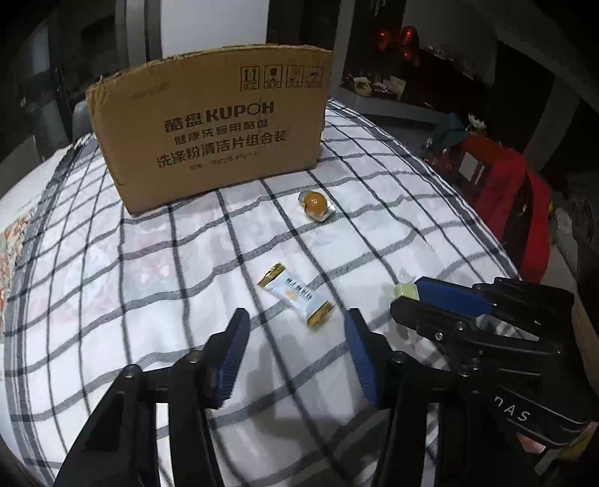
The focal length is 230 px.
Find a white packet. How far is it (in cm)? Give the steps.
Location: (313, 308)
Edges: (267, 272), (325, 318)
Apparent size = √((325 − 267)² + (318 − 272)²) = 74 px
True size ≈ 5.8 cm
Depth = focal length × true size / apparent size = 230 × 5.8 / 74 = 18.0 cm
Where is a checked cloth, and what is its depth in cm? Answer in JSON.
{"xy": [109, 290], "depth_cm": 15.9}
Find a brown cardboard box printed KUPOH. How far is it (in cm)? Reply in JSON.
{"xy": [190, 124], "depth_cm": 16.5}
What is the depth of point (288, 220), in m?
0.22
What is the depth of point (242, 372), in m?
0.14
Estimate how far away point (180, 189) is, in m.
0.21
